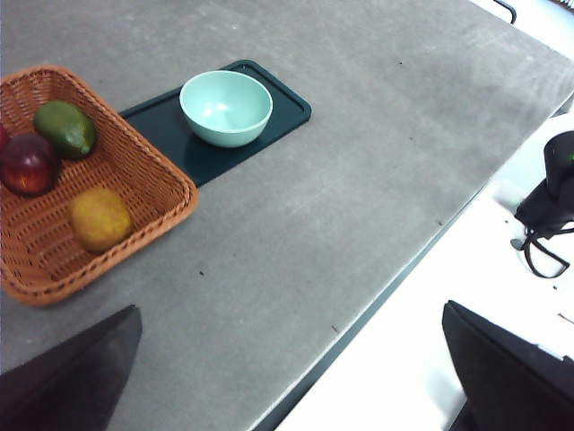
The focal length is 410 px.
Q1. What is the true length of the green fruit at x=58, y=120, not its size in pixels?
A: 10.1 centimeters
B: 14.1 centimeters
C: 7.2 centimeters
A1. C

